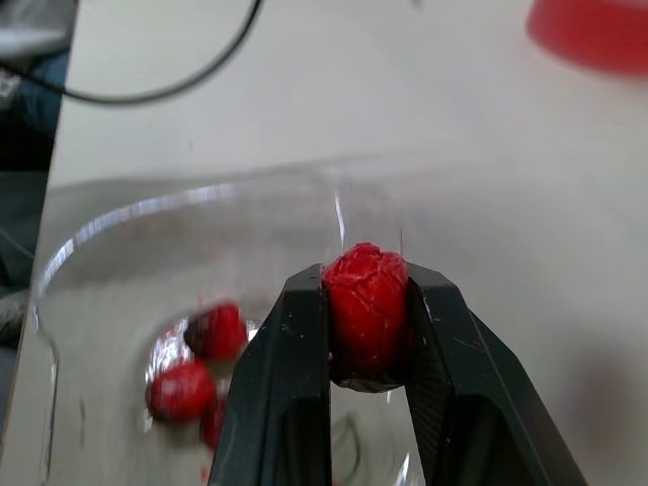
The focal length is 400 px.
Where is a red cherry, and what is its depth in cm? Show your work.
Pixel: (180, 394)
Edge pixels: (148, 408), (212, 380)
Size in the image = sqrt((212 - 148)^2 + (408 - 380)^2) = 70 px
Real size: about 3.1 cm
Distance = focal length * real size / size in the image = 400 * 3.1 / 70 = 17.7 cm
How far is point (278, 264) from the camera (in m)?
0.248
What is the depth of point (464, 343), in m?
0.064
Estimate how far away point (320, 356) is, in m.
0.062
